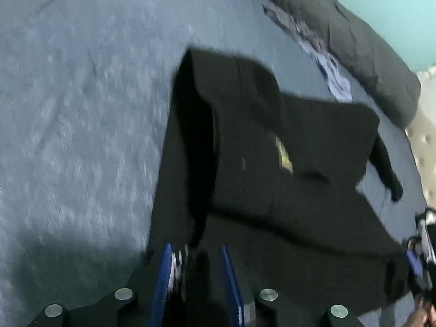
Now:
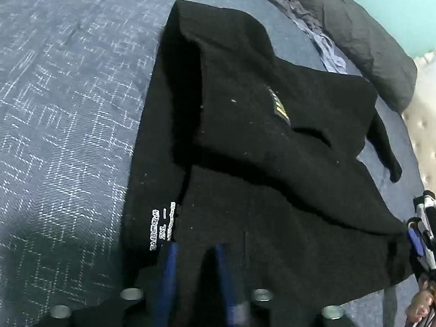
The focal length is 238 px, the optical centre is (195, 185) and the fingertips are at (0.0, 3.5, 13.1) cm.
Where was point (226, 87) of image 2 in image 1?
[237, 145]
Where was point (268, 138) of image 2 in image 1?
[272, 193]
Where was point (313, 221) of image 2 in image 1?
[311, 256]
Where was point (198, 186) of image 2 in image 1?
[210, 234]
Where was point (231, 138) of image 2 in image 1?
[240, 196]
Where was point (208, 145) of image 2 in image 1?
[221, 207]
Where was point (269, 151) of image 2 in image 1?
[273, 205]
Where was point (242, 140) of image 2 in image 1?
[251, 197]
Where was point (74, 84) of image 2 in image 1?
[95, 139]
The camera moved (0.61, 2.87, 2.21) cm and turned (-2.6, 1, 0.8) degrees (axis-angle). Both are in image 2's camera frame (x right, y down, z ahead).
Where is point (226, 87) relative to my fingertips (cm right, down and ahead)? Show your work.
Same point in image 1: (237, 145)
Lens distortion: too large to triangulate
Estimated depth ≈ 16.1 cm
Right of the camera ≈ 2.3 cm
Down from the camera ≈ -7.2 cm
From the fingertips = (right, down, depth) - fingertips = (2.3, -7.2, 16.1) - (0.0, 3.5, 13.1) = (2.3, -10.7, 3.0) cm
Between the fingers? no
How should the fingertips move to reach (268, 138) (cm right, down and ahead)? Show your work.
Same point in image 1: (272, 193)
Lens distortion: small
With the camera's turn undone = (272, 193) rotated by (2.6, -1, -0.8) degrees = (267, 181)
Shift in y = 181 - 138 = 43 px
Pixels from centre = 181 - 185 = -4 px
Depth = (focal length * move down - pixels from centre * move ahead) / shift = (238 * 2.87 - (-4) * 2.21) / 43 = (683.06 - (-8.84)) / 43 = 691.9 / 43 = 16.1 cm
Right of the camera ≈ 5.2 cm
Down from the camera ≈ -3.3 cm
From the fingertips = (right, down, depth) - fingertips = (5.2, -3.3, 16.1) - (0.0, 3.5, 13.1) = (5.2, -6.8, 3.0) cm
Between the fingers? no
